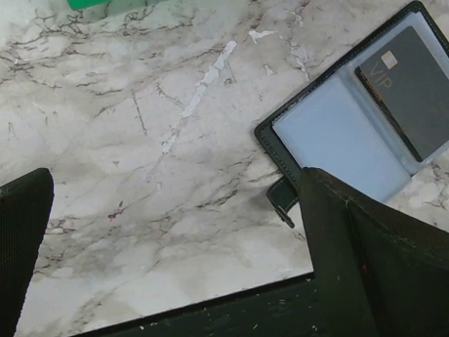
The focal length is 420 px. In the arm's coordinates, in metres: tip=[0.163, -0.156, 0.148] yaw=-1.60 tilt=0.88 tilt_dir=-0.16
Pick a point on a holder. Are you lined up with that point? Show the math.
Holder: pixel (364, 114)
Spot straight below the gripper: (152, 151)
Offset right in the image ~ 0.150 m
Offset up in the image ~ 0.024 m
Image right, in the arm's axes = (cos(yaw), sin(yaw)) = (cos(-1.60), sin(-1.60)) = (-0.029, -1.000)
Image up, in the arm's axes = (-sin(yaw), cos(yaw)) = (1.000, -0.029)
Move = offset right * image right + offset up * image up = 0.150 * (-0.029, -1.000) + 0.024 * (1.000, -0.029) = (0.020, -0.151) m
Target = tip + move = (0.163, -0.156) + (0.020, -0.151) = (0.183, -0.307) m
Distance to move = sqrt(0.020**2 + (-0.151)**2) = 0.152 m
Lined up (within 0.02 m)? 0.152 >= 0.02, so no
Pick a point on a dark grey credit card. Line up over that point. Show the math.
Dark grey credit card: pixel (418, 90)
Spot straight below the gripper: (152, 151)
Offset right in the image ~ 0.188 m
Offset up in the image ~ 0.042 m
Image right, in the arm's axes = (cos(yaw), sin(yaw)) = (cos(-1.60), sin(-1.60)) = (-0.029, -1.000)
Image up, in the arm's axes = (-sin(yaw), cos(yaw)) = (1.000, -0.029)
Move = offset right * image right + offset up * image up = 0.188 * (-0.029, -1.000) + 0.042 * (1.000, -0.029) = (0.037, -0.189) m
Target = tip + move = (0.163, -0.156) + (0.037, -0.189) = (0.200, -0.345) m
Distance to move = sqrt(0.037**2 + (-0.189)**2) = 0.193 m
Already lined up (within 0.02 m)? 0.193 >= 0.02, so no
